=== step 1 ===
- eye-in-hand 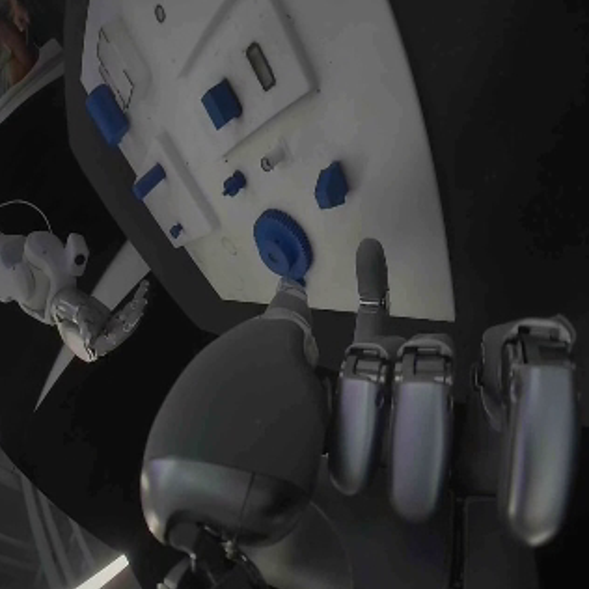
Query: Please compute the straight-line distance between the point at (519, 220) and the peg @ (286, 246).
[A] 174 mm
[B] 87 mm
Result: [A]
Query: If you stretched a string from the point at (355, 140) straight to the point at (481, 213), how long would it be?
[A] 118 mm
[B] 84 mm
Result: [B]
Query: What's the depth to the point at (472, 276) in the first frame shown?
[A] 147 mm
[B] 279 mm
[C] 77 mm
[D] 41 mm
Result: [A]
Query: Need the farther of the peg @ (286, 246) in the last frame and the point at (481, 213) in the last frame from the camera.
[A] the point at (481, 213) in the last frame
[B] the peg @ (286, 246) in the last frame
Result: [B]
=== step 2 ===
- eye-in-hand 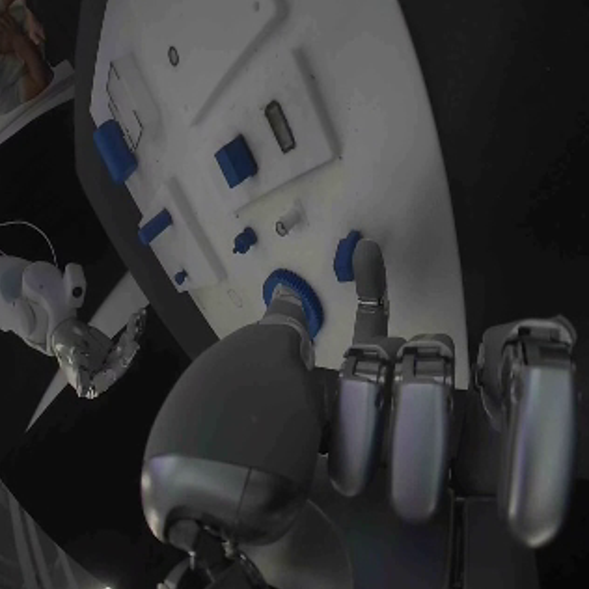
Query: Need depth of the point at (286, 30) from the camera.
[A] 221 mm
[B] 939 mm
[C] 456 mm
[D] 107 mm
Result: [D]
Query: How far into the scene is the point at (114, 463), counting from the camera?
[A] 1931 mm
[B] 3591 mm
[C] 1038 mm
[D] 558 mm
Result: [C]
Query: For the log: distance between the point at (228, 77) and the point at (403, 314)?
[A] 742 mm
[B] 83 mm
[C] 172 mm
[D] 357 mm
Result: [C]
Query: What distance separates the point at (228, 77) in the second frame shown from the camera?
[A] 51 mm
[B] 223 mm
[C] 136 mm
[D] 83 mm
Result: [C]
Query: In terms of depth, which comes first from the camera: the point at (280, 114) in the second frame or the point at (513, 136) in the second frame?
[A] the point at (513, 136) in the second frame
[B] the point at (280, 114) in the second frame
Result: [A]
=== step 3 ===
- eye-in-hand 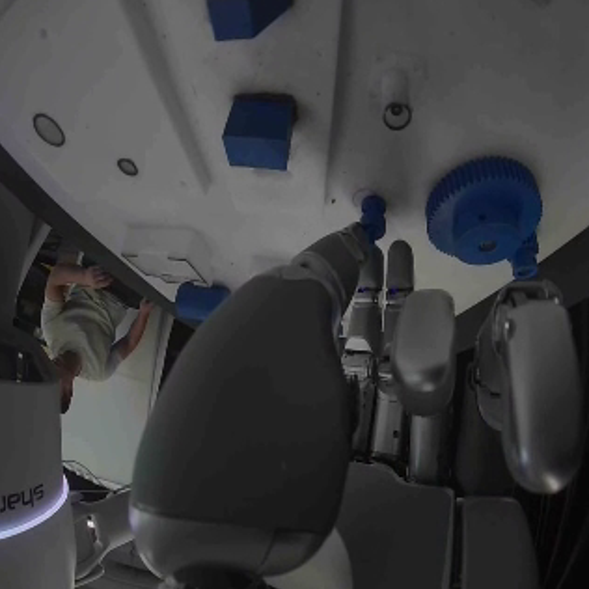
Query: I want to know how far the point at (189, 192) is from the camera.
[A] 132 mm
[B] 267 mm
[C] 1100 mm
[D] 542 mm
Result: [A]
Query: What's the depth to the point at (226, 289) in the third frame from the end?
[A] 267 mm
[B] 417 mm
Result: [B]
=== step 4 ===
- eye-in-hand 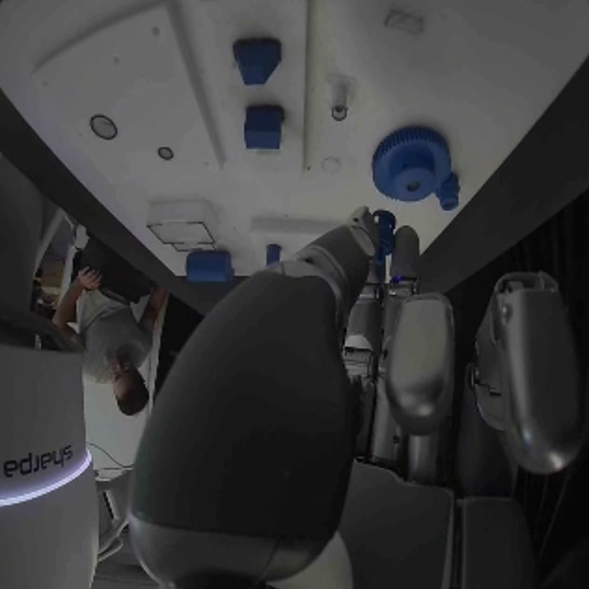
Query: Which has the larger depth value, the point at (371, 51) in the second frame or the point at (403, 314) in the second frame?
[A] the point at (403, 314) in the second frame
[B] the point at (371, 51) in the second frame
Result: [A]
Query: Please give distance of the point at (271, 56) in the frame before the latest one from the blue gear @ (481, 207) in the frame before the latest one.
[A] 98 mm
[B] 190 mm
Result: [A]
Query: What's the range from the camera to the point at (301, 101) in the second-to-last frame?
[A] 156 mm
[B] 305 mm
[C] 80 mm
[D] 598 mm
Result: [C]
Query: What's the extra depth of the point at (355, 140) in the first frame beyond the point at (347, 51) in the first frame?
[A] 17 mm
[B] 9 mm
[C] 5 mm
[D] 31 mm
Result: [D]
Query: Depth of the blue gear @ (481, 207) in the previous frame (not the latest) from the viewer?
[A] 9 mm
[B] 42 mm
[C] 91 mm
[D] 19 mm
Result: [C]
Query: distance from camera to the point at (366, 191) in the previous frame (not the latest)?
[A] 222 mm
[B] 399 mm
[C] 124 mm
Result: [C]
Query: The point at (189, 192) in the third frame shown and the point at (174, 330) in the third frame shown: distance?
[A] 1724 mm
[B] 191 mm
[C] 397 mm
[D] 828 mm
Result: [A]
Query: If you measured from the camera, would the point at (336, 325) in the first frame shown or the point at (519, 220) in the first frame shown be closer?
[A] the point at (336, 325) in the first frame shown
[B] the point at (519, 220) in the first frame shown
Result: [B]
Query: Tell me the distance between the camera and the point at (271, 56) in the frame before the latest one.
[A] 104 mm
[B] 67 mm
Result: [B]
